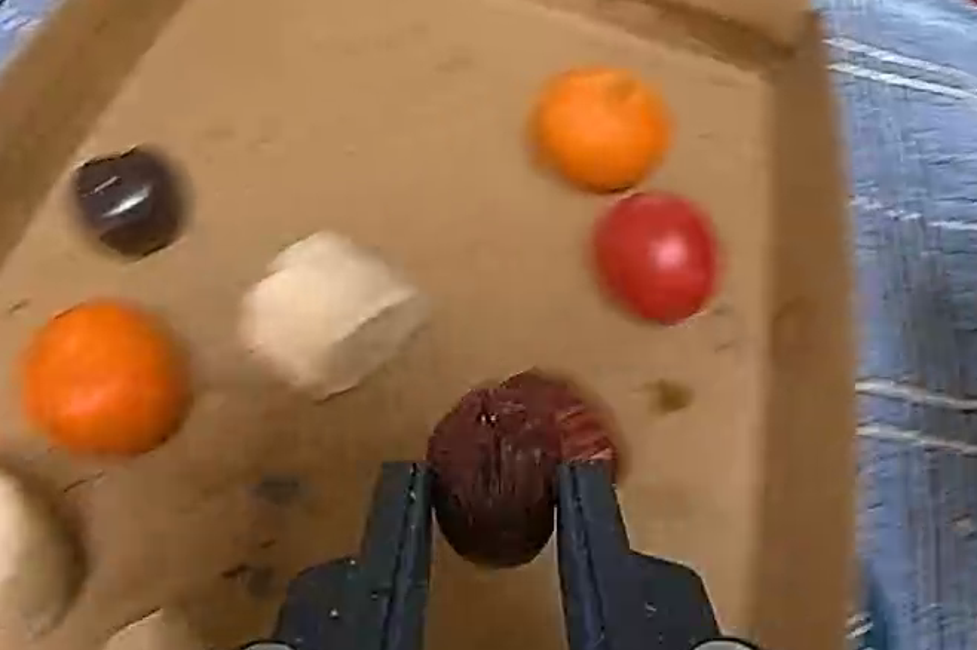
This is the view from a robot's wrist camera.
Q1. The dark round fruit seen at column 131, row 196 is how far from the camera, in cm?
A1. 20.0 cm.

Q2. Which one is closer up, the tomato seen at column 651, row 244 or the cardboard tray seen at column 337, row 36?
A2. The tomato.

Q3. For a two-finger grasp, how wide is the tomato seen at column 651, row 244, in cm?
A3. 3.0 cm.

